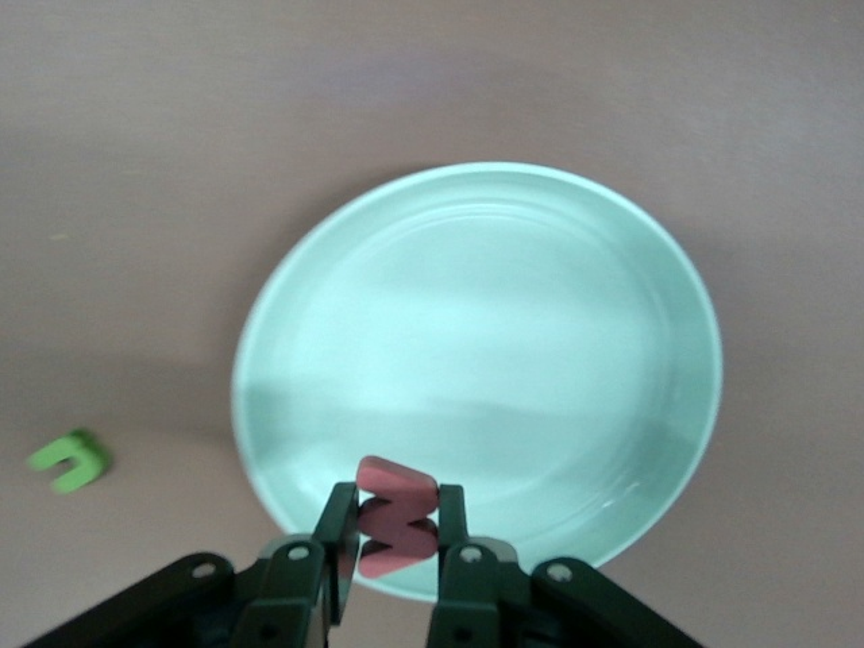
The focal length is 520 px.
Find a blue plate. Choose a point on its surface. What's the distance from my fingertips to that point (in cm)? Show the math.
Where the fingertips would meet: pixel (400, 516), depth ≈ 16.4 cm
Blue plate: pixel (493, 327), depth ≈ 22.5 cm
Forward = object depth - fingertip depth = 22.5 - 16.4 = 6.1 cm
Right of the fingertips ≈ 3.6 cm
Down from the fingertips ≈ -5.9 cm
Straight-line distance = sqrt(forward^2 + right^2 + down^2) = sqrt(6.1^2 + 3.6^2 + (-5.9)^2) = 9.2 cm
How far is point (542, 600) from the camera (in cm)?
10.5
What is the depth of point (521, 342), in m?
0.228
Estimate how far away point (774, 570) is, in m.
0.289
